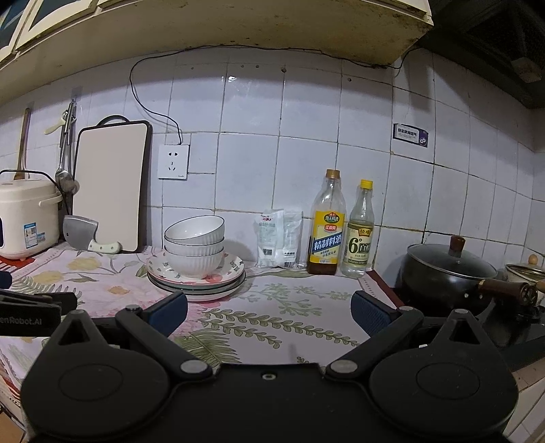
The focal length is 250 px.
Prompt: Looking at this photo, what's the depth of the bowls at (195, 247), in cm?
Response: Roughly 43.7 cm.

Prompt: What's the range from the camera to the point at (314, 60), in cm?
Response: Roughly 55.0 cm.

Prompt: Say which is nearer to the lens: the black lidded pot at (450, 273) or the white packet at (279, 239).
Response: The black lidded pot.

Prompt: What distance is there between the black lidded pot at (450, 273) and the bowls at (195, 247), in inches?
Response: Roughly 19.5 in.

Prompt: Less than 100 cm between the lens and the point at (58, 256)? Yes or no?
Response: Yes.

